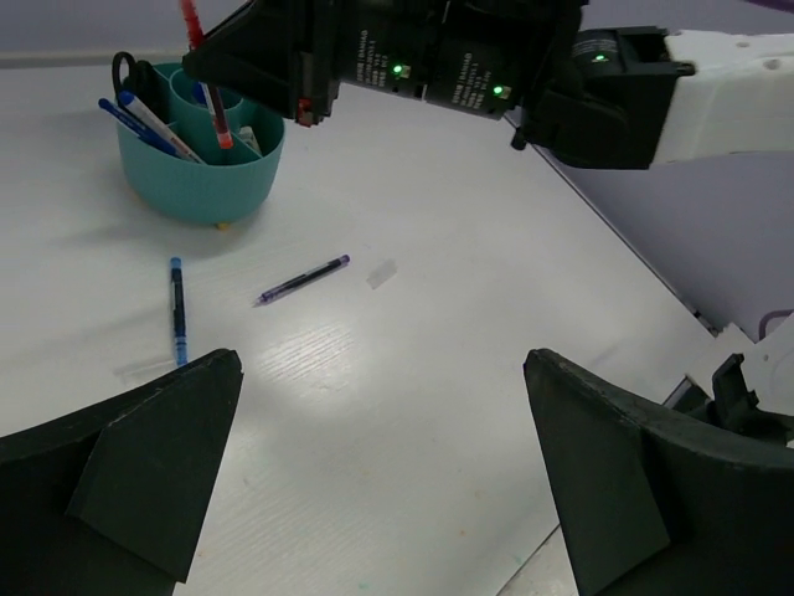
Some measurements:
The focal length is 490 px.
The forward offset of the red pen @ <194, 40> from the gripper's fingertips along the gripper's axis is 0.218 metres.
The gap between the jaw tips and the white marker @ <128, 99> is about 0.356 metres.
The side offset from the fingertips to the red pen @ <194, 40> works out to 0.115 metres left.
